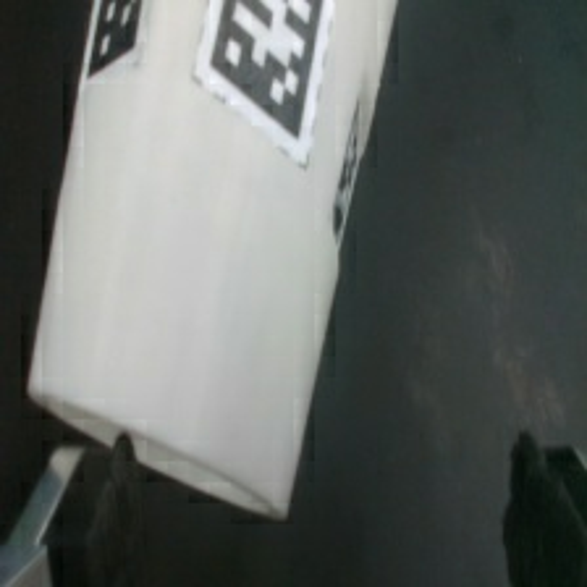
Pick the nearer of the point at column 399, row 538 and the point at column 27, row 111.
=> point at column 399, row 538
Pick the nearer of the point at column 438, row 341 and the point at column 480, row 153.
=> point at column 438, row 341
i need the depth for the point at column 383, row 347
Answer in centimetres. Digits only.
=> 13.8
What is the depth value of the point at column 310, row 496 (centimetres)? Digits only.
=> 12.3
How far does the point at column 438, row 341 sit from the point at column 480, row 153 (centimetres)? Digits only.
=> 5.3
Tell me the distance from the camera to the point at column 24, row 370. Answer in centimetres. Digits only.
=> 13.4
The point at column 24, row 370 to the point at column 310, row 496, how far (centimetres)? Digits only.
=> 9.5
